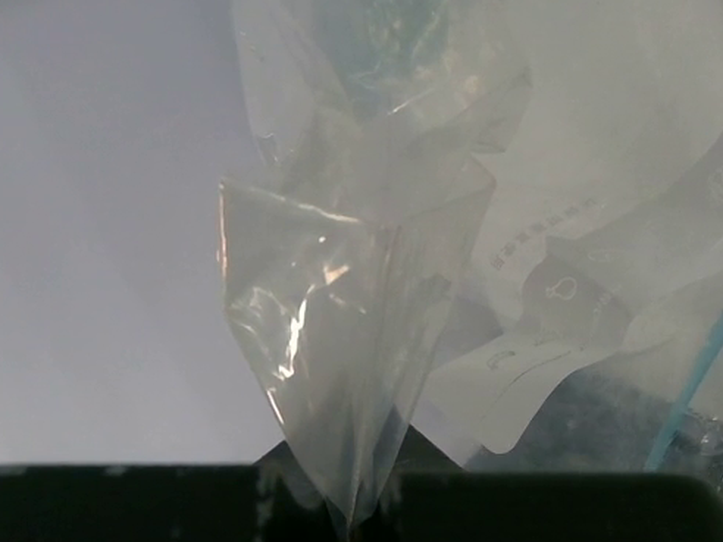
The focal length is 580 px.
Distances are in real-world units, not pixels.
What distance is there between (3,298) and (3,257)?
5.2cm

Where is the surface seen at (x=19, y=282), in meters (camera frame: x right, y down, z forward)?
(-0.440, 0.014, 0.697)

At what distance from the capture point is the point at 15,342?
69.7cm

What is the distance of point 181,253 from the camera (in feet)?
2.479

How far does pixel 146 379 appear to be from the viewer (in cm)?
74.6

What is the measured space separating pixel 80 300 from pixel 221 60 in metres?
0.370

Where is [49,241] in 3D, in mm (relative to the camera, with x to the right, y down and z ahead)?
(-405, -39, 707)

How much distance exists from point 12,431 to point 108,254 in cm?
26.0

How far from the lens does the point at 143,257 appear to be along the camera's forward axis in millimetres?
742

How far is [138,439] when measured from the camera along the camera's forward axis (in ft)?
2.444

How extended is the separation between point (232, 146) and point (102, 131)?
0.546 feet

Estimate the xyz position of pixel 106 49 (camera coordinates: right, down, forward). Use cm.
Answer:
(-33.0, -28.6, 71.5)

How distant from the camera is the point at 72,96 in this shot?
2.319ft

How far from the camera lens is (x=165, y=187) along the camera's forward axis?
29.37 inches

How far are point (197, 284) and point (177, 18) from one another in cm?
35.0

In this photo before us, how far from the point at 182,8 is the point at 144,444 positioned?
0.587 meters

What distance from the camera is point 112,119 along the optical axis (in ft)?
2.369

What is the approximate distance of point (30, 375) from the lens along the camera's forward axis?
2.307ft
